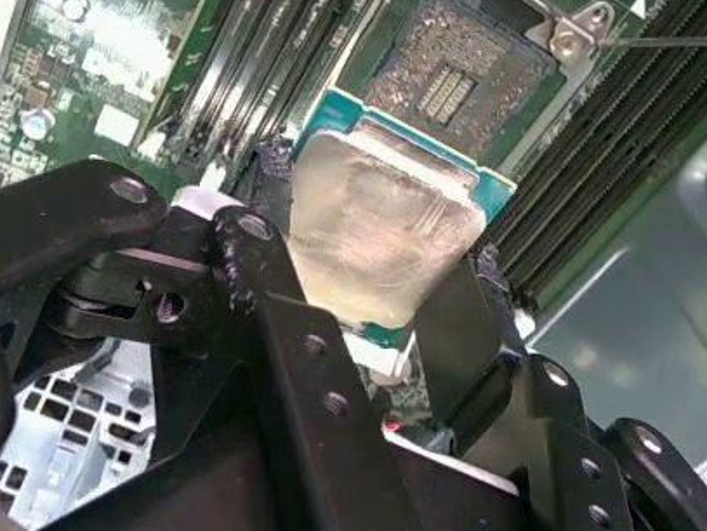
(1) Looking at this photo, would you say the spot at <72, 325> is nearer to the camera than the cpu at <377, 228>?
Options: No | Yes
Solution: Yes
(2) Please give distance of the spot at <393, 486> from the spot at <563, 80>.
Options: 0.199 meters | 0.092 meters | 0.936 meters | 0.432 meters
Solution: 0.199 meters
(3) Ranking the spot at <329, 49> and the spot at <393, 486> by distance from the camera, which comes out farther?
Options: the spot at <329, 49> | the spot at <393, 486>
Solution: the spot at <329, 49>
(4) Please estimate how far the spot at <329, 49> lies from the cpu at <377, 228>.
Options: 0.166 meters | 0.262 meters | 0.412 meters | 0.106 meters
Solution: 0.106 meters
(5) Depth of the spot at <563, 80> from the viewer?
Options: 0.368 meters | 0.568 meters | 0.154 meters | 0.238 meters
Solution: 0.238 meters
